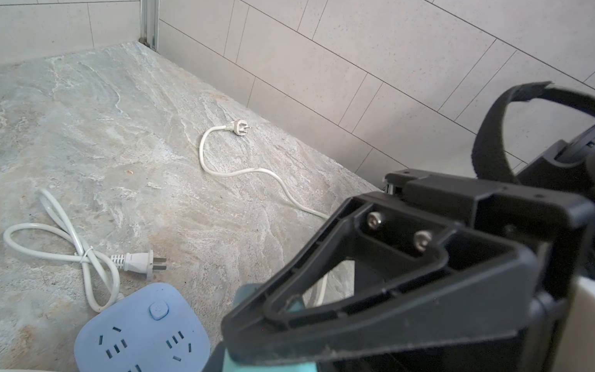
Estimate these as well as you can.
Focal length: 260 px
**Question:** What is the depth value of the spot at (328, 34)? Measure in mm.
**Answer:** 583 mm

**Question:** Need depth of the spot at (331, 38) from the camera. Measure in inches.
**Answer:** 23.0 in

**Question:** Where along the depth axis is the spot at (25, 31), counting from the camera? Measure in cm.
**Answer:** 43.5 cm

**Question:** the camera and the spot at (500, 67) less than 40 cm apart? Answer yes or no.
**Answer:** No

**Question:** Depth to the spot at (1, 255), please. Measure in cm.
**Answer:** 22.8 cm

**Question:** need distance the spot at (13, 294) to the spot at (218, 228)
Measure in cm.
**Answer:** 22.6 cm

